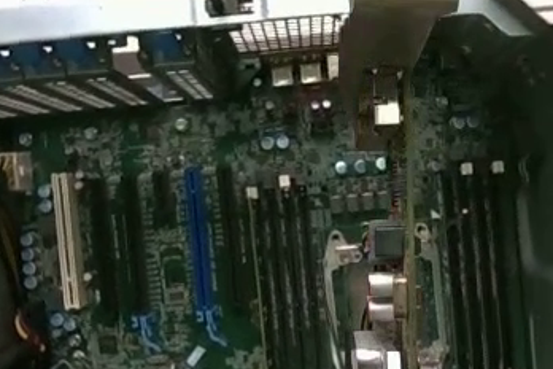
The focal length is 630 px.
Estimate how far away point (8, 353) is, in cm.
34.3
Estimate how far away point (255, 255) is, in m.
0.404
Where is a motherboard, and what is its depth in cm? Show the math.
Position in the image: (199, 237)
Opposite edges: (28, 296), (517, 242)
Apparent span = sqrt((517 - 28)**2 + (296 - 242)**2) = 492 px
True span ~ 32.1 cm
Depth = focal length * true span / apparent span = 630 * 32.1 / 492 = 41.1 cm
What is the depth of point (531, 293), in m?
0.409
